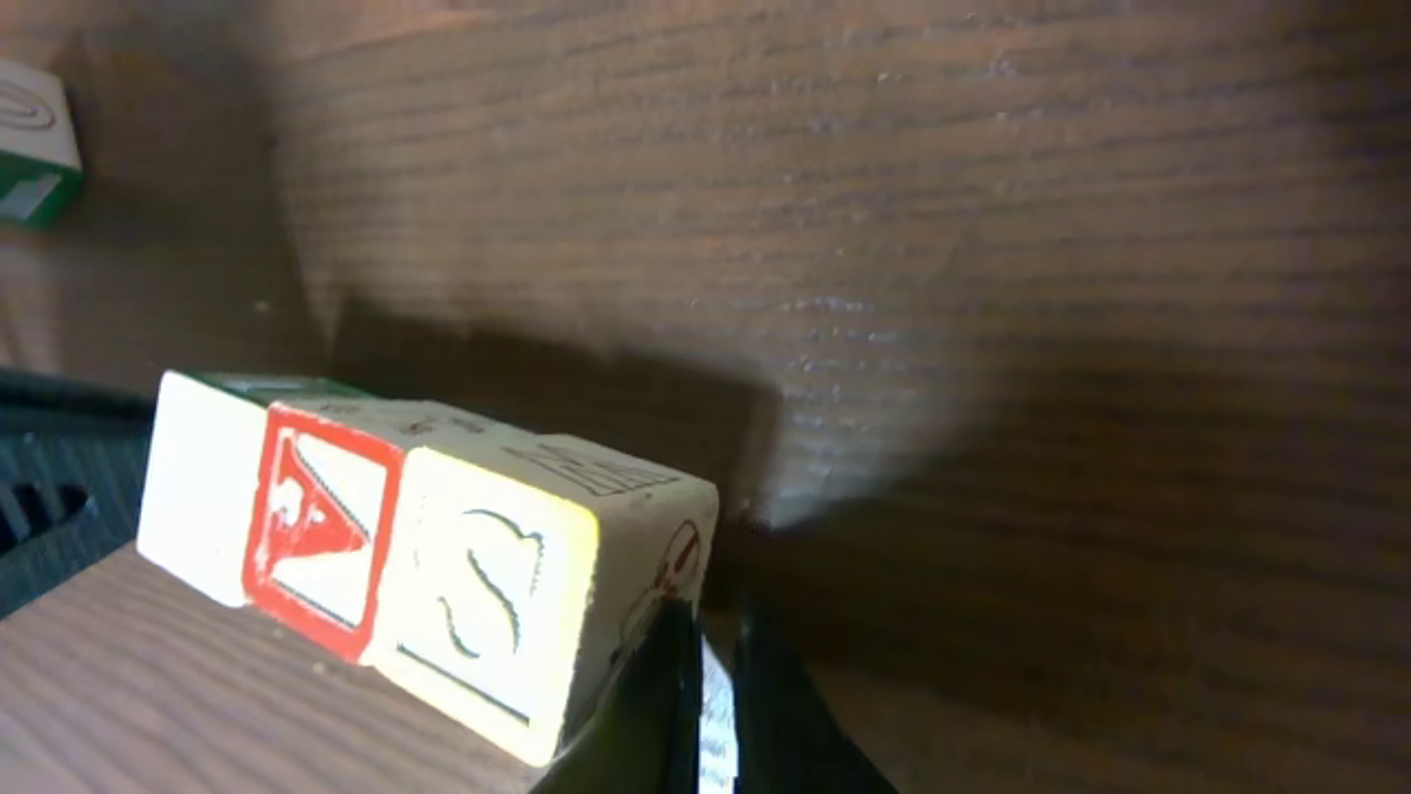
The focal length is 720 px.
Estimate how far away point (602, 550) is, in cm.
7.7
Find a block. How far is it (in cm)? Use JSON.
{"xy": [40, 168], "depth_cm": 18.0}
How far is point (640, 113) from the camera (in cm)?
10.9
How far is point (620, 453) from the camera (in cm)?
10.5
